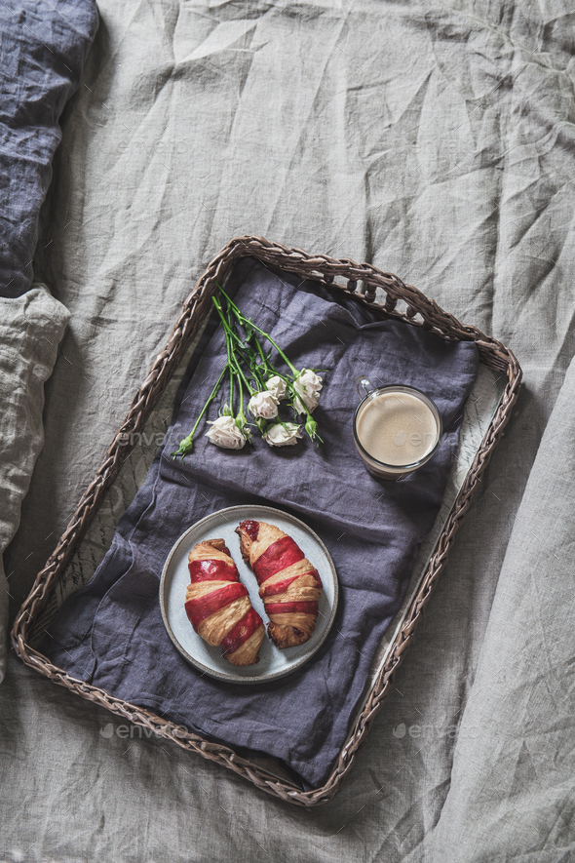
depth reading for the dark purple cloth seen at (299, 488) (cm): 90
the point at (126, 578) distance from the glass mug seen at (395, 428) (cm): 31
the ceramic plate range from camera (cm): 87
the glass mug depth (from camera) (cm): 89
the point at (300, 147) to the dark purple cloth seen at (299, 488) straight line (cm): 41
farthest of the croissant seen at (222, 604) and the point at (461, 147): point at (461, 147)
